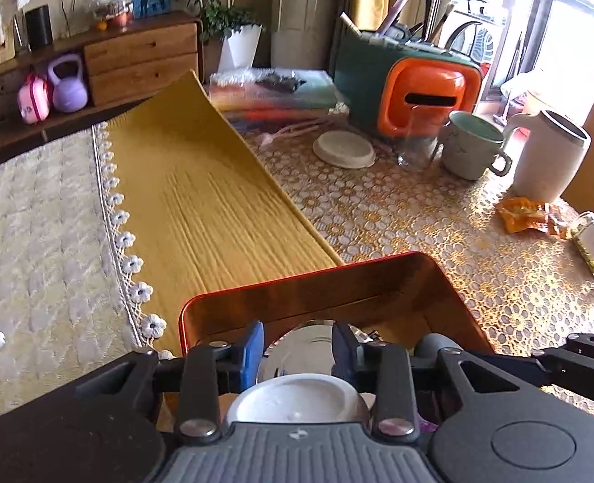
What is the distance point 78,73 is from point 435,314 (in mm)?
1567

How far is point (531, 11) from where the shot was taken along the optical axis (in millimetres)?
1592

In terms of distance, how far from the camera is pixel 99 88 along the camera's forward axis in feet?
3.859

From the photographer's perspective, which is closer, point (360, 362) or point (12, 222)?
point (360, 362)

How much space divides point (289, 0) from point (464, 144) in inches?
54.21

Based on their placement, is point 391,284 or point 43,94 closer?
point 391,284

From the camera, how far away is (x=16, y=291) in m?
0.245

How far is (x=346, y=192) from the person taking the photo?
1.266ft

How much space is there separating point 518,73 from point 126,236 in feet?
9.477

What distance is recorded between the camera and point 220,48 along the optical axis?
1.343 meters

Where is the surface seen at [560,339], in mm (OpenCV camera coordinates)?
(276, 101, 263)

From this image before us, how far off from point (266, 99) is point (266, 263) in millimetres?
264

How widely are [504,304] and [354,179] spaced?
0.746 feet

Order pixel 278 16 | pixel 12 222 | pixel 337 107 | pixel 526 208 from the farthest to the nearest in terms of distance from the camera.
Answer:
pixel 278 16, pixel 337 107, pixel 526 208, pixel 12 222

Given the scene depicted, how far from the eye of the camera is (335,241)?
1.088 feet

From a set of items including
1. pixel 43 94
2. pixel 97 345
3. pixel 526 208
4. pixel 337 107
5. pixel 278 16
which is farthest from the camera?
pixel 278 16

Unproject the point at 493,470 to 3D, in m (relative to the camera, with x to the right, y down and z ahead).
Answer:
(0.035, 0.041, 0.043)

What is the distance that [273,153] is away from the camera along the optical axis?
43.2 centimetres

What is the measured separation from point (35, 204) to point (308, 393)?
41.6 centimetres

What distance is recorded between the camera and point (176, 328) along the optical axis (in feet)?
0.810

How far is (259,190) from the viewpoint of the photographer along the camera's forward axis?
1.212 feet

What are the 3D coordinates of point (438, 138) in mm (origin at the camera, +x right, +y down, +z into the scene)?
(198, -144, 429)

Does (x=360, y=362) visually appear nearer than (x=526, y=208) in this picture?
Yes
